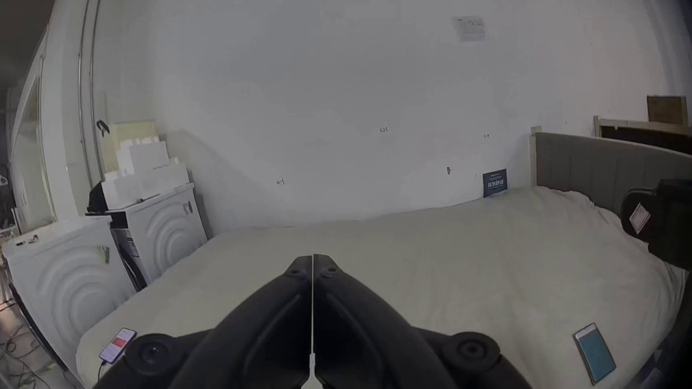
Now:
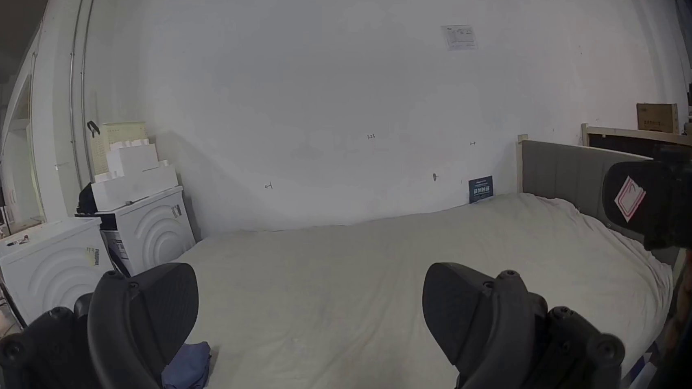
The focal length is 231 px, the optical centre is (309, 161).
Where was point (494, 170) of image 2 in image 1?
[508, 163]
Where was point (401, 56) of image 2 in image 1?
[412, 48]
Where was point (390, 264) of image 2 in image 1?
[405, 259]
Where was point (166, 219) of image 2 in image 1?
[177, 216]
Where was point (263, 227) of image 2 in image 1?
[275, 223]
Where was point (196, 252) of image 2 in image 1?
[208, 249]
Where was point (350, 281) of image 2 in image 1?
[365, 277]
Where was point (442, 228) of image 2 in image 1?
[457, 222]
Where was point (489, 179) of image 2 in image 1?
[503, 172]
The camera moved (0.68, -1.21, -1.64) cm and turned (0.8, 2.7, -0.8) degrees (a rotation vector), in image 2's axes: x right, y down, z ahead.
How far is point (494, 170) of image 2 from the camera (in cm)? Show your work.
Same point in image 1: (508, 163)
Lens distortion: too large to triangulate
Estimated depth ≈ 111.8 cm
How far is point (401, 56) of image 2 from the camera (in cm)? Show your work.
Same point in image 1: (412, 48)
Lens distortion: too large to triangulate
Estimated depth ≈ 115.3 cm
